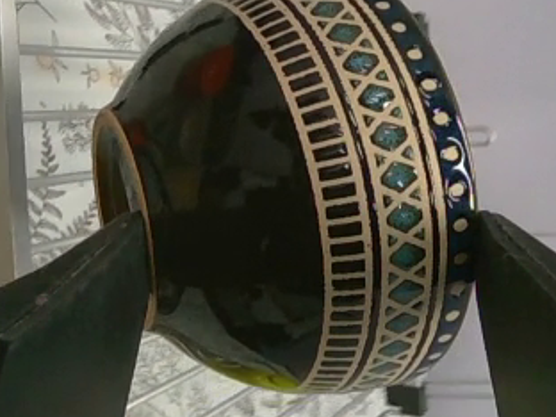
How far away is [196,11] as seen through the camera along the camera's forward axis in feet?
0.53

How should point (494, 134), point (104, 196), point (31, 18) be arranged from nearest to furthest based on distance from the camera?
point (104, 196), point (31, 18), point (494, 134)

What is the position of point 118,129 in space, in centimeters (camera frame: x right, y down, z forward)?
(-3.5, -1.8, 15.6)

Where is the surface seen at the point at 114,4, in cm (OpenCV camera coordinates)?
(-7.9, -10.0, 33.8)

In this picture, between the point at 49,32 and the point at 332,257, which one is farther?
the point at 49,32

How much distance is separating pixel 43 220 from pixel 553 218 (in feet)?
1.93

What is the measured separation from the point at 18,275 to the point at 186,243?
101mm

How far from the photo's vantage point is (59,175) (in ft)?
1.01

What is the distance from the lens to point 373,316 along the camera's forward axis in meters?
0.14

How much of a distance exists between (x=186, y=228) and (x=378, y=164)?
4.0cm

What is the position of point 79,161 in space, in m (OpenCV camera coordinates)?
(-0.090, -0.022, 0.324)

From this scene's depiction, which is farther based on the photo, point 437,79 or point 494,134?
point 494,134

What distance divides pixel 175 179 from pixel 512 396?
74 mm

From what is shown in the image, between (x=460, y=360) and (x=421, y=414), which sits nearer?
(x=421, y=414)

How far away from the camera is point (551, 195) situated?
715 millimetres

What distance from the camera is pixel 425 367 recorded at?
158mm

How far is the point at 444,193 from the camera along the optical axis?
13.5 cm

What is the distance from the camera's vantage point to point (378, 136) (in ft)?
0.43

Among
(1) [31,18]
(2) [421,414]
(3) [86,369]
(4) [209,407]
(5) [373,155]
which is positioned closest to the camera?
(3) [86,369]

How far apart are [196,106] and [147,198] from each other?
0.02 meters

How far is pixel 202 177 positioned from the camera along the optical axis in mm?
139

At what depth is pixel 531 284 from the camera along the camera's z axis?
0.342 ft

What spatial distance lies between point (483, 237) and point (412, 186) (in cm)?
1.7
